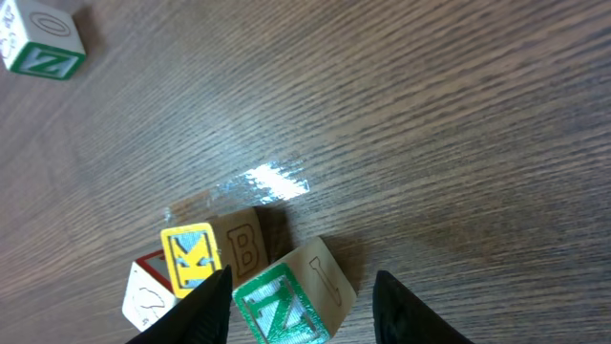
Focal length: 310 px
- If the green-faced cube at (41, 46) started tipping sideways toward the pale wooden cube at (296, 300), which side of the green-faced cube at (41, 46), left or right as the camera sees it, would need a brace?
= right
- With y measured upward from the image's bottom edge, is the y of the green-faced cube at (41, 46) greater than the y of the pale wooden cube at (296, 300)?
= yes
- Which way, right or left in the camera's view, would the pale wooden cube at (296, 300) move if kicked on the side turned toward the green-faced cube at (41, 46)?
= right
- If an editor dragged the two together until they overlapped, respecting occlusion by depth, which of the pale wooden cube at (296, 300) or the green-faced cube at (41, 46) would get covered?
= the green-faced cube
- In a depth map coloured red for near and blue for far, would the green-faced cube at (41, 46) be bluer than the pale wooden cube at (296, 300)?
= yes
